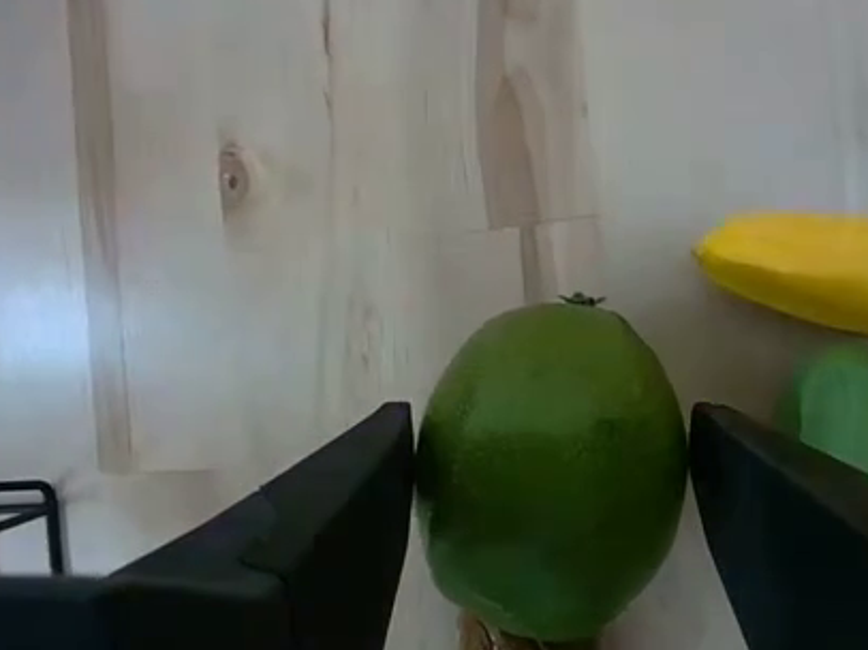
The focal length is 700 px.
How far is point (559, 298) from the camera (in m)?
0.137
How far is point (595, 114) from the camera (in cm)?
13.5
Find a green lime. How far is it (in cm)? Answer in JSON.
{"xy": [552, 469], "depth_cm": 9.6}
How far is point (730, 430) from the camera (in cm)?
9.3
